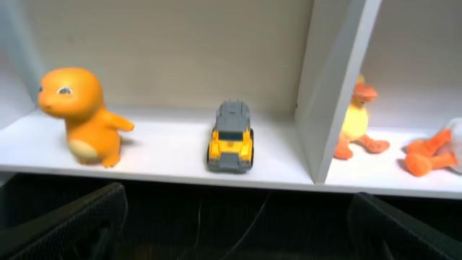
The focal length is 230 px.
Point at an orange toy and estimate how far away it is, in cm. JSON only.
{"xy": [71, 101], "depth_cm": 25.5}
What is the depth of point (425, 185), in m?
0.297
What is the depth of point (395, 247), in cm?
7.0
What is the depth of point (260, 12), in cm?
37.7
